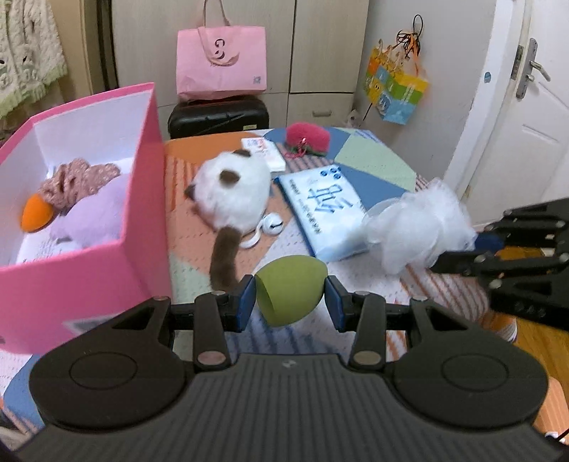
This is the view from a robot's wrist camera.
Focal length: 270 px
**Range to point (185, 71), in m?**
Around 0.745 metres

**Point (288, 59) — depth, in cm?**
Around 95.2 centimetres

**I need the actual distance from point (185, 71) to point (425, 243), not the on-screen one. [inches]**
Around 35.1 inches

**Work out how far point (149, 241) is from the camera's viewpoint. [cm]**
Around 14.8 centimetres

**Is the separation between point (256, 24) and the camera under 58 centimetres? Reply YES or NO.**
NO

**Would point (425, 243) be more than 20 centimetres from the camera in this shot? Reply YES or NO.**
NO

